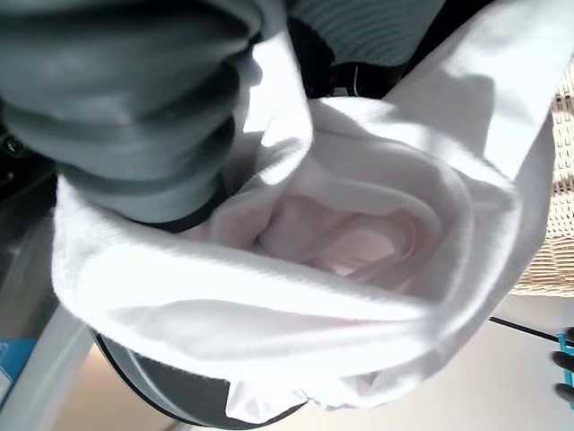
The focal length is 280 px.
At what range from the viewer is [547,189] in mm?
138

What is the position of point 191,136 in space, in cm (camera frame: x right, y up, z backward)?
(-2.0, 2.2, -6.8)

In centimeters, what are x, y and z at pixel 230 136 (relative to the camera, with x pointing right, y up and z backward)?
(-1.2, 2.5, -7.6)

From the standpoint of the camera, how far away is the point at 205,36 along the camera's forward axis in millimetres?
55

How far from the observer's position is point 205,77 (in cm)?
6.2

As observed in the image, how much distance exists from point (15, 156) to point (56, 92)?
6.10 inches

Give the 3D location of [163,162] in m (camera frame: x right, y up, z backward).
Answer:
(-0.027, 0.016, -0.069)

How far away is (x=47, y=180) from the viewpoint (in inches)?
6.83

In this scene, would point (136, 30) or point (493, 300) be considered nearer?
point (136, 30)

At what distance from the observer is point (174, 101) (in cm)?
6.0

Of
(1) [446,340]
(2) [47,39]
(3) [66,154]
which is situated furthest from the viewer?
(1) [446,340]

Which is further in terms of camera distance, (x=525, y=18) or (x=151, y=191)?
(x=525, y=18)

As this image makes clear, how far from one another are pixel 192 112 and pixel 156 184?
2.1 centimetres

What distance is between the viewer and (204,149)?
0.073m

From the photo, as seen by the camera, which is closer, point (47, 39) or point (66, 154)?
point (47, 39)

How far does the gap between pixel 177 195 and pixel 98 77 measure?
0.101ft

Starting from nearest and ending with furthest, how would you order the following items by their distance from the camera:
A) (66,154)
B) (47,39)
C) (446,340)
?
1. (47,39)
2. (66,154)
3. (446,340)

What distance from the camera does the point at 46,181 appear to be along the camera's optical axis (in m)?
0.175

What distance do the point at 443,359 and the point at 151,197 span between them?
10.7 centimetres

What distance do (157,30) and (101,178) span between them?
0.128ft

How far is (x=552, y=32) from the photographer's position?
0.101m

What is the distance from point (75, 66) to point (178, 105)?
1.9cm

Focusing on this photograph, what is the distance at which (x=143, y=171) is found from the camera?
6.9 centimetres
